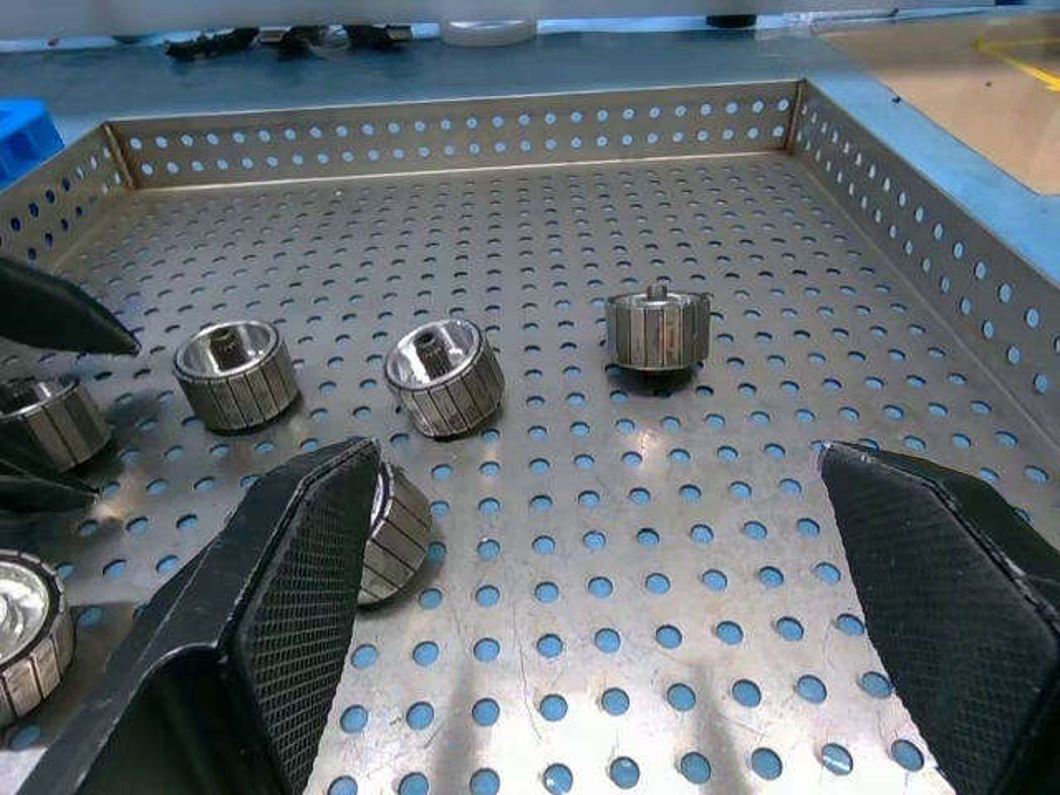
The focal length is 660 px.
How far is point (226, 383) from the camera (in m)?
0.209
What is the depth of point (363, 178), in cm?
38.9
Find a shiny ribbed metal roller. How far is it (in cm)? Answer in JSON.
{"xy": [234, 368], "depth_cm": 21.9}
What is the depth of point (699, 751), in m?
0.141
